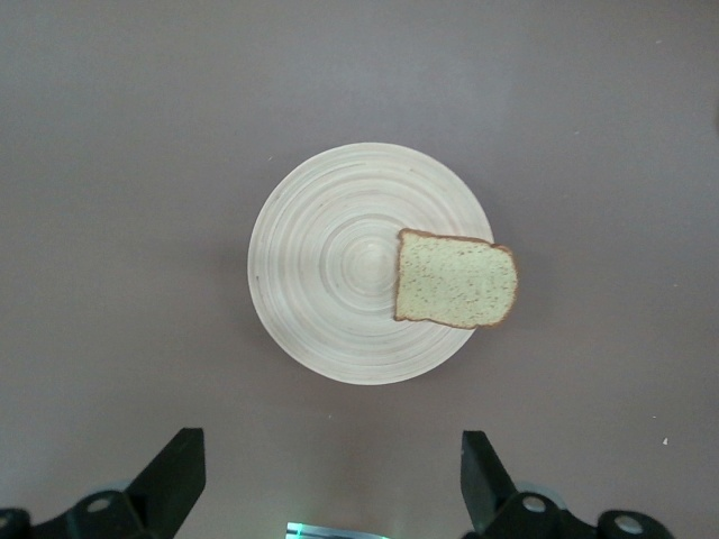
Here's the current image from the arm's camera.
- Report the 3D vector pointing from the gripper's fingertips to the bread. Axes: x forward, y right, z down. Units: inches.
= (13.9, 4.7, -2.1)
